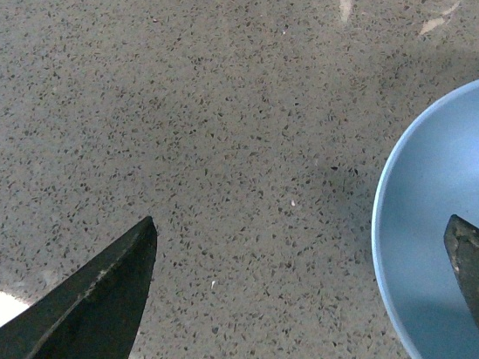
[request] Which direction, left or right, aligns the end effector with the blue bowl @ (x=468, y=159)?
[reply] Right.
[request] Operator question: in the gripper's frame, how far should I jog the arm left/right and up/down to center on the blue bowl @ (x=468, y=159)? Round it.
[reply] 10 centimeters to the right, 2 centimeters down.
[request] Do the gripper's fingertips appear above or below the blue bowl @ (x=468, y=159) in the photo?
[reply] Below.
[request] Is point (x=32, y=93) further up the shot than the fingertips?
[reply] Yes.
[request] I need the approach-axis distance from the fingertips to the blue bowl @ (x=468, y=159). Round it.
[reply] 7 centimeters.
